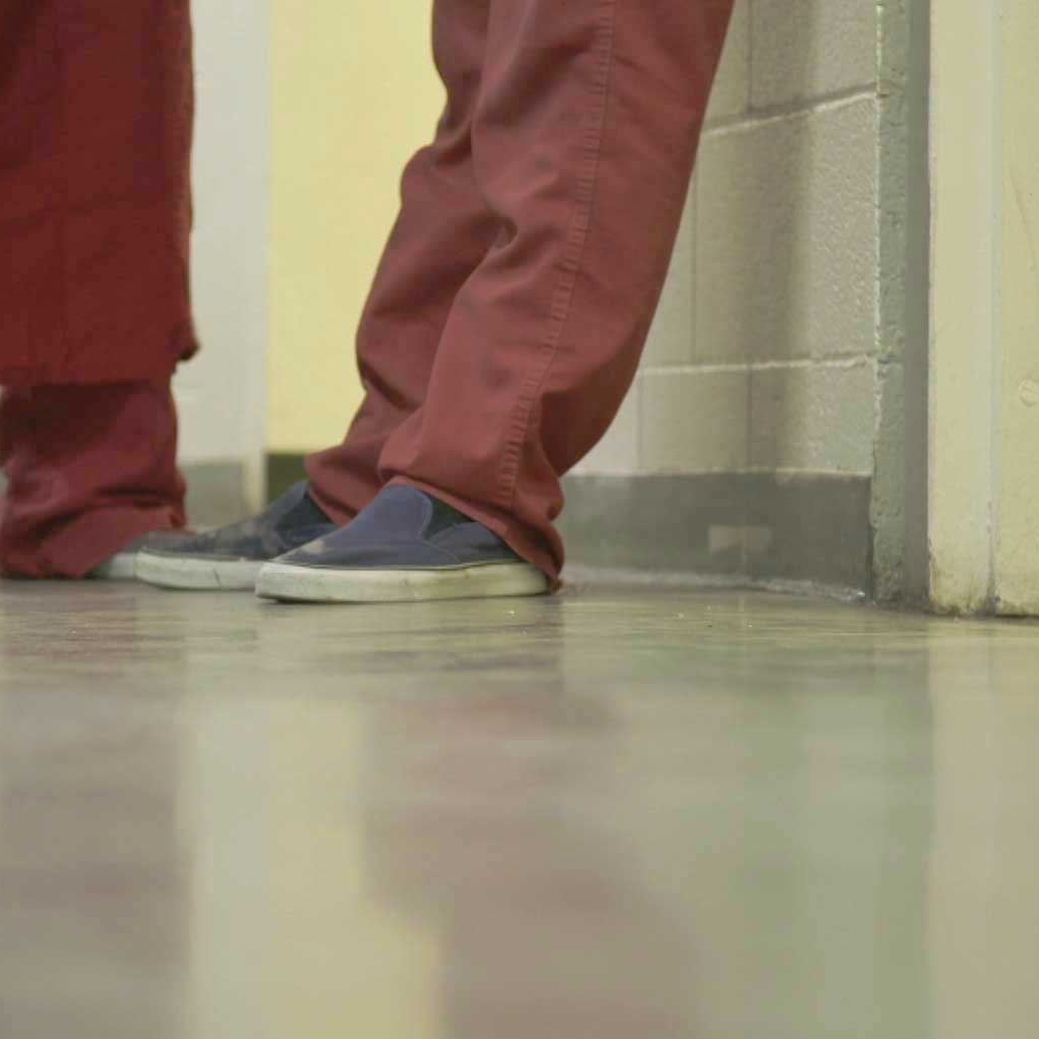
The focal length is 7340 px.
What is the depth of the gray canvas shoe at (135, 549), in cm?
591.5
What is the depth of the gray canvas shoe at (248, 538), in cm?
577.1
